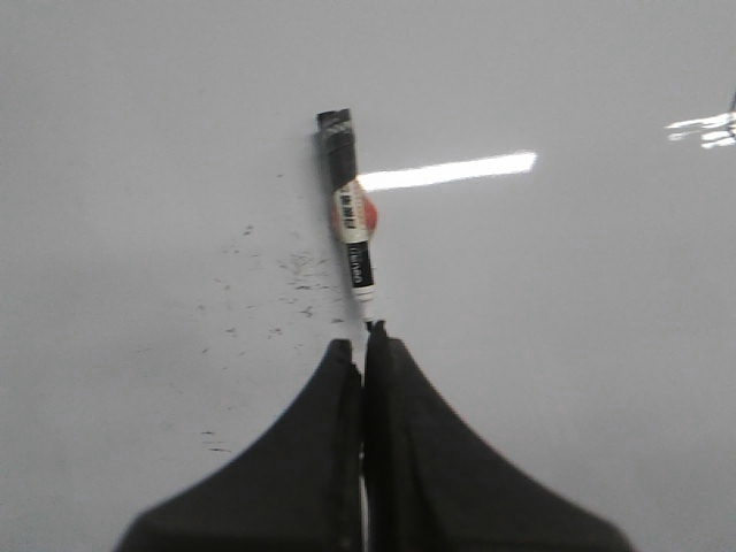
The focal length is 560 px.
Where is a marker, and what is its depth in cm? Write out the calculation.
Location: (353, 212)
Opposite edges: (334, 223), (376, 216)
Span in pixels = sqrt((376 - 334)^2 + (223 - 216)^2) = 43 px
True span: about 2.8 cm
Depth = focal length * true span / span in pixels = 560 * 2.8 / 43 = 36.5 cm
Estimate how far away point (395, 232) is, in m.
0.368
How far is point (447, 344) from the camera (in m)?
0.376
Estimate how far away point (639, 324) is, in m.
0.386
